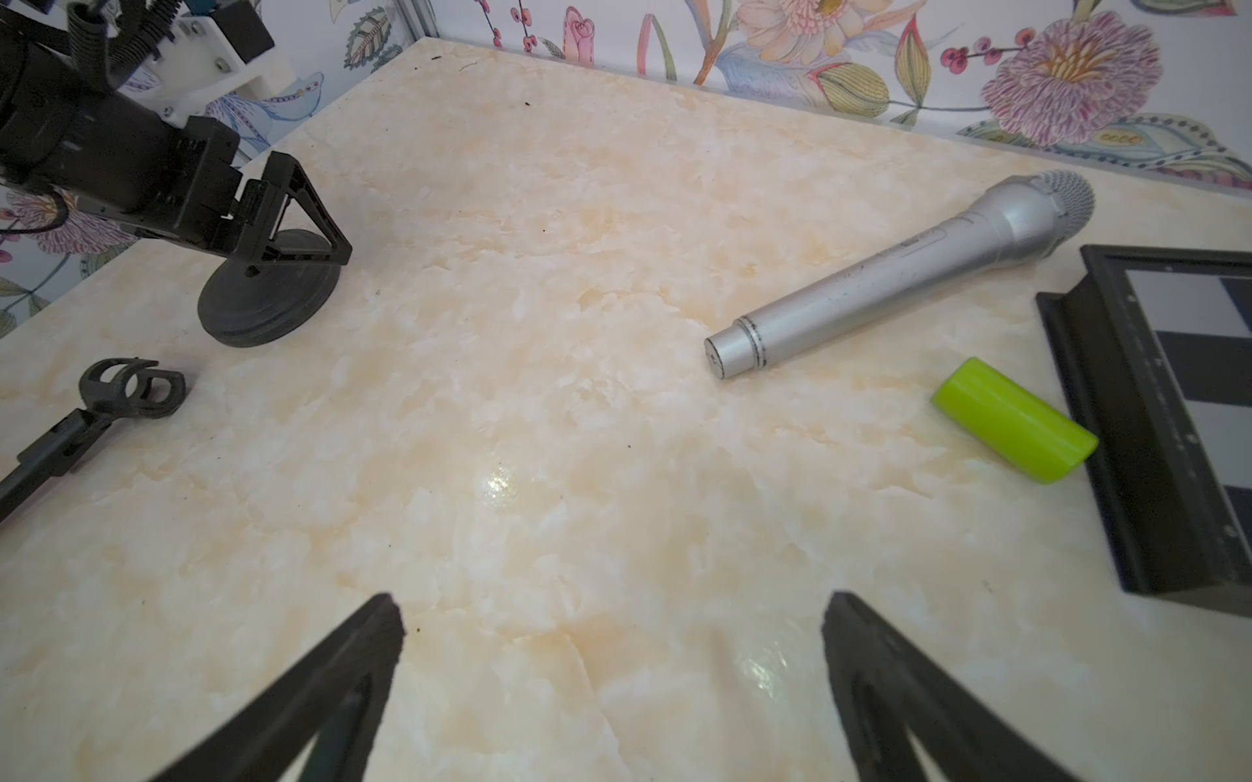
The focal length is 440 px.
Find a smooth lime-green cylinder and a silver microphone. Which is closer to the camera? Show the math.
Smooth lime-green cylinder: at (1006, 416), depth: about 21.7 cm
Silver microphone: at (1028, 213), depth: about 25.5 cm
Compare the depths: 21.7 < 25.5
Closer to the camera: smooth lime-green cylinder
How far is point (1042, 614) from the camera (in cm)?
19.7
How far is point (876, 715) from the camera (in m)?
0.082
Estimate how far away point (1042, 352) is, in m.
0.257
